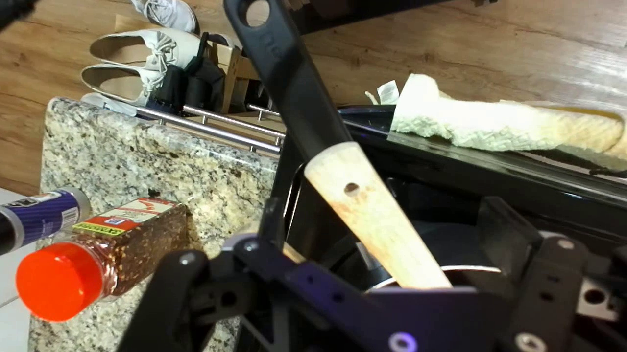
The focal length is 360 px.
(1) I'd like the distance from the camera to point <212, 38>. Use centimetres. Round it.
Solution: Depth: 105 cm.
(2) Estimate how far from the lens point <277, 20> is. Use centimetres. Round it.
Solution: Around 18 cm.
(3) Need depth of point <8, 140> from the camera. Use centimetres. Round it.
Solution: Point <8, 140> sits about 138 cm away.
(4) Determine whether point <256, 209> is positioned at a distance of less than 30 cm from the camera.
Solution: no
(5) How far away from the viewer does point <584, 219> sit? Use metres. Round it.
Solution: About 0.27 m from the camera.
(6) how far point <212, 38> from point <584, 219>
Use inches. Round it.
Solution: About 40 in.
